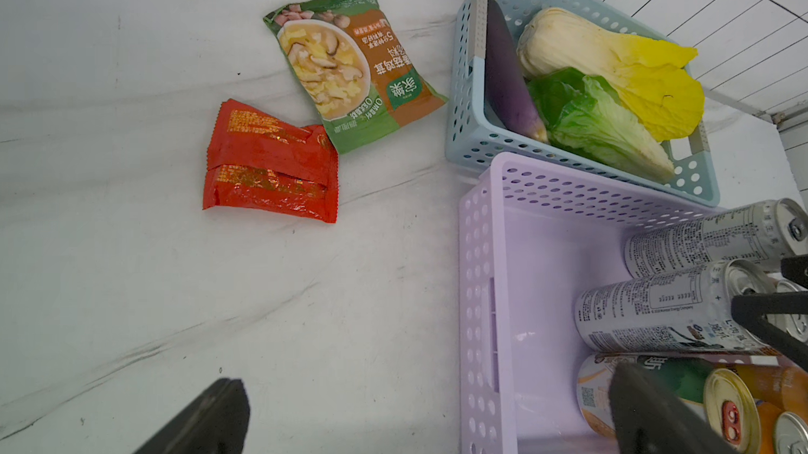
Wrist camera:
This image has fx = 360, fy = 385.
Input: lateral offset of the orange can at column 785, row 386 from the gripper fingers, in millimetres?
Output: right 301 mm
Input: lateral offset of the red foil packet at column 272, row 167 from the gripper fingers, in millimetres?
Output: left 99 mm
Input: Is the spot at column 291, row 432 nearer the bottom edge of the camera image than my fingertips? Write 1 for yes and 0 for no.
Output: 1
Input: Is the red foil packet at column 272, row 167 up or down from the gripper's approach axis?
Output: down
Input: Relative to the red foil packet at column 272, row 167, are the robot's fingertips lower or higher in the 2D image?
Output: lower
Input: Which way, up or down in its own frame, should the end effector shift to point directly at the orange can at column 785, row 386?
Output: down
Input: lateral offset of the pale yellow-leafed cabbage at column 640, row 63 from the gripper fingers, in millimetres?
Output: right 255 mm
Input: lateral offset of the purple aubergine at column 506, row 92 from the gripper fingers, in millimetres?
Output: right 101 mm
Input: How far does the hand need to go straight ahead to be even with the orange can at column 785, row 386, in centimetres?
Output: about 12.5 cm
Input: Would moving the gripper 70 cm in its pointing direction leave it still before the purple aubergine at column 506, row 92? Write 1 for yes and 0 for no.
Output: 0
